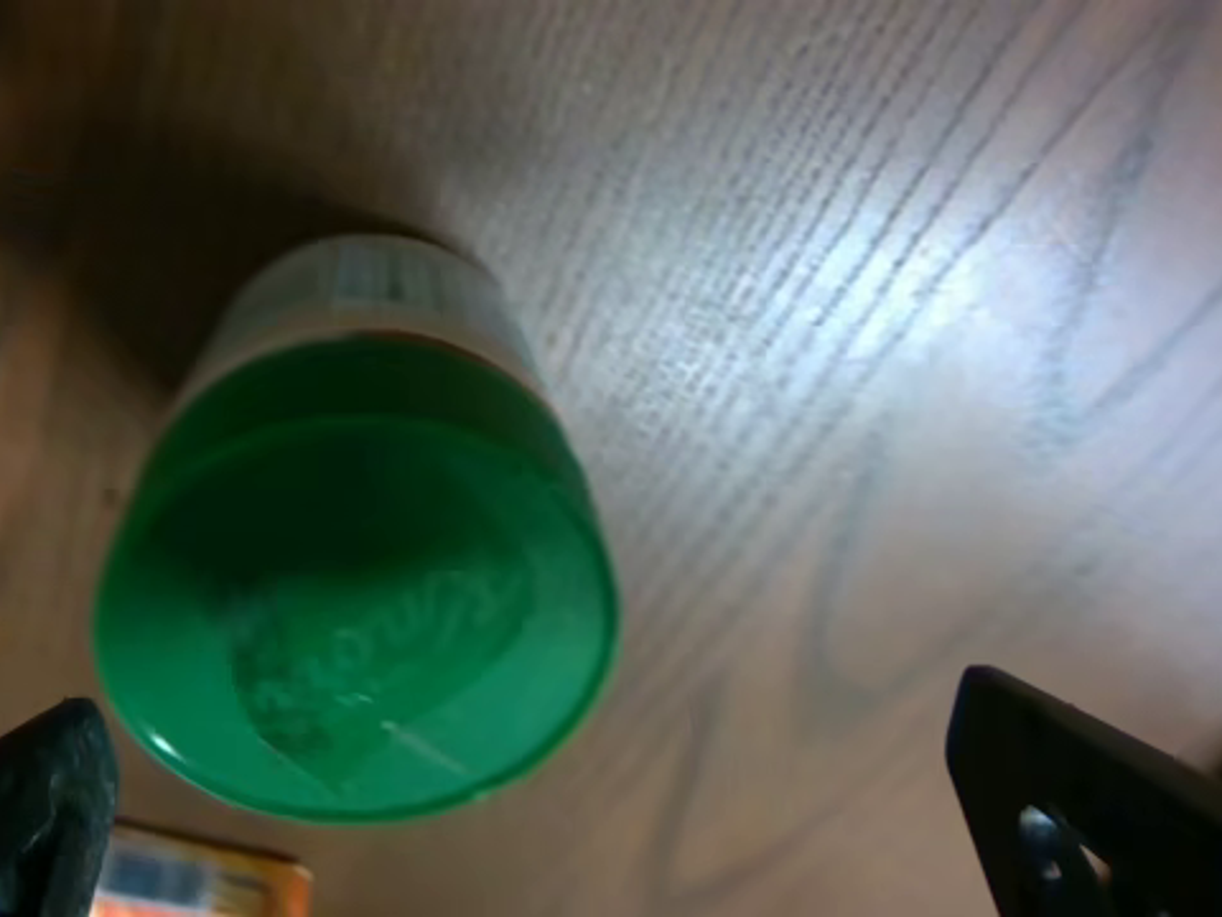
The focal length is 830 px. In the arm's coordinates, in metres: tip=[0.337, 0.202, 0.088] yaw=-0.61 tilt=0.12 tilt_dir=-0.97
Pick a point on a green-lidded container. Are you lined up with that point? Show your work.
Green-lidded container: at (355, 632)
Where the gripper would land: (466, 406)
Offset right in the picture ≈ -0.018 m
Offset up in the picture ≈ 0.013 m, ignoring height (the point only appears below the landing spot because of the viewpoint)
Picture right, in the arm's axes = (cos(yaw), sin(yaw)) = (cos(-0.61), sin(-0.61)) = (0.820, -0.573)
Picture up, in the arm's axes = (-sin(yaw), cos(yaw)) = (0.573, 0.820)
Move = offset right · picture right + offset up · picture up = -0.018 · (0.820, -0.573) + 0.013 · (0.573, 0.820) = (-0.007, 0.021) m
New position = tip + move = (0.337, 0.202) + (-0.007, 0.021) = (0.330, 0.223) m
Distance to move = √((-0.007)² + 0.021²) = 0.022 m
Lined up (within 0.02 m)? 0.022 ≥ 0.02, so no
